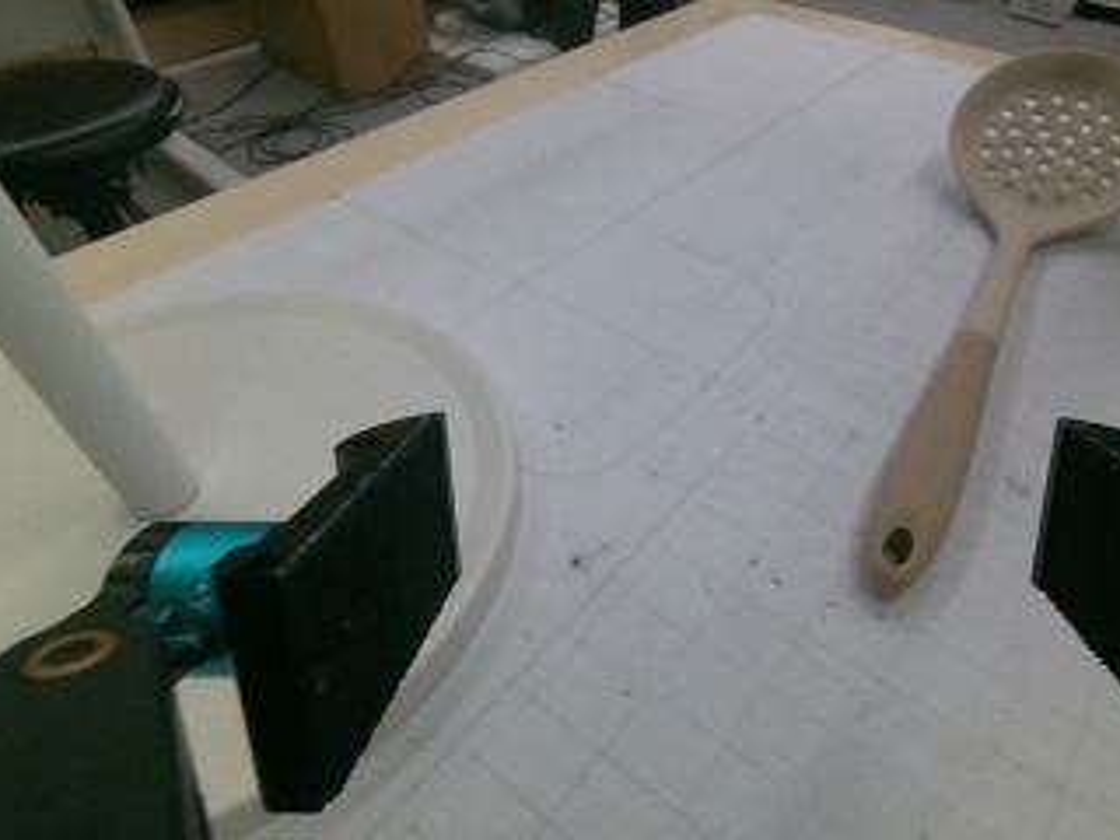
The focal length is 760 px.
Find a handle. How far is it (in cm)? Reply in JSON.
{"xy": [922, 481], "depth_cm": 23.3}
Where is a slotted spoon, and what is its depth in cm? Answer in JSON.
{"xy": [1062, 124], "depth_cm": 38.0}
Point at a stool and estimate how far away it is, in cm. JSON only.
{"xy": [68, 120], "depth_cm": 90.1}
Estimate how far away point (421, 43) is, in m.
2.093
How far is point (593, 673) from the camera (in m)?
0.202
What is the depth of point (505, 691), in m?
0.198
